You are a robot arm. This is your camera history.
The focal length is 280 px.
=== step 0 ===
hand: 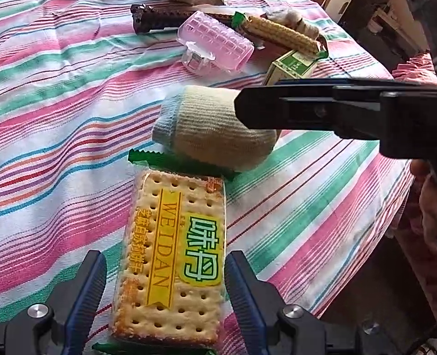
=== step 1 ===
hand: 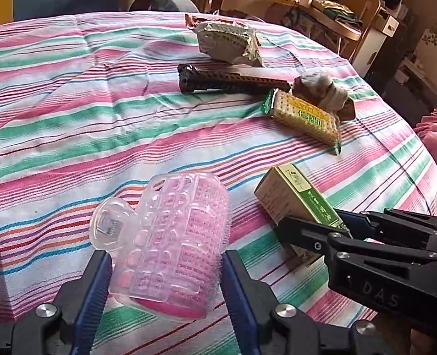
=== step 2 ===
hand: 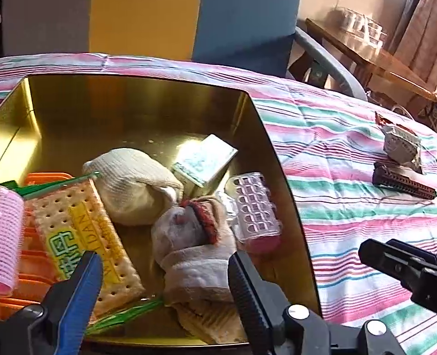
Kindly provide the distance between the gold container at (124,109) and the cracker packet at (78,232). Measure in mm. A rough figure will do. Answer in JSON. {"answer_mm": 202}
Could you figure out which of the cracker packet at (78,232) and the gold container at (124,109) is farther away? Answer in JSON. {"answer": "gold container"}
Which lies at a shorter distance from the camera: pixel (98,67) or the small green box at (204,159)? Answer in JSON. {"answer": "small green box at (204,159)"}
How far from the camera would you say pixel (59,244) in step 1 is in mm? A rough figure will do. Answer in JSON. {"answer_mm": 147}
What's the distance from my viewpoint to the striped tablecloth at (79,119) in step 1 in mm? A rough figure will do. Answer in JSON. {"answer_mm": 224}
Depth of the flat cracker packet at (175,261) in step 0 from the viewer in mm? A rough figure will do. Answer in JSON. {"answer_mm": 120}
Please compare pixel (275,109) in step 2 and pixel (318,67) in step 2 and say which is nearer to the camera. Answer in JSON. {"answer": "pixel (275,109) in step 2"}
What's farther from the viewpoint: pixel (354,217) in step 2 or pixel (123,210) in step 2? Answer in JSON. {"answer": "pixel (354,217) in step 2"}
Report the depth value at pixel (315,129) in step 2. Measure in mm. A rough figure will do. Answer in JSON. {"answer_mm": 408}
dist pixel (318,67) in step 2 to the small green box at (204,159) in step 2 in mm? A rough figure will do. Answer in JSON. {"answer_mm": 1236}
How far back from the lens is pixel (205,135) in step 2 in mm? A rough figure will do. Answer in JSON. {"answer_mm": 330}
